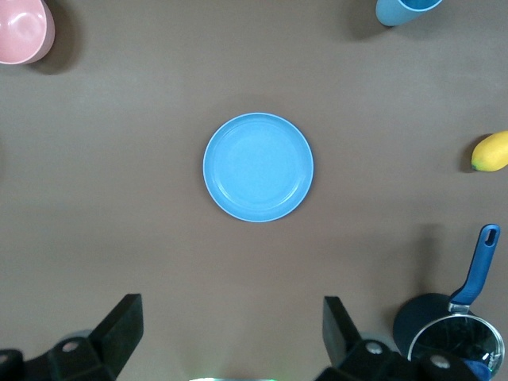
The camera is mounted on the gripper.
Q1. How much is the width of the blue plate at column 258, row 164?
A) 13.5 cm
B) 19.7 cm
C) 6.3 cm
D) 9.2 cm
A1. B) 19.7 cm

